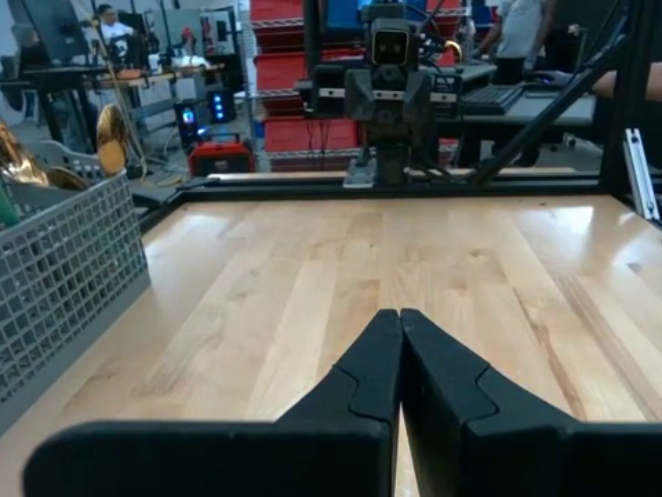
sensor-to-spot at pixel <373, 296> distance:
17.9 inches.
the spot at pixel <335, 83> distance from lens:
22.7 inches.
the spot at pixel <440, 97> depth (from camera):
22.4 inches.
which farther the spot at pixel <261, 64> vs the spot at pixel <608, 198>:
The spot at pixel <261, 64>.
the spot at pixel <319, 304> distance to camera:
17.7 inches.
straight-line distance the spot at pixel <373, 296> to the spot at pixel <335, 83>:
11.4 inches.
range the spot at pixel <608, 198> to the spot at pixel <440, 97>:
12.3 inches.
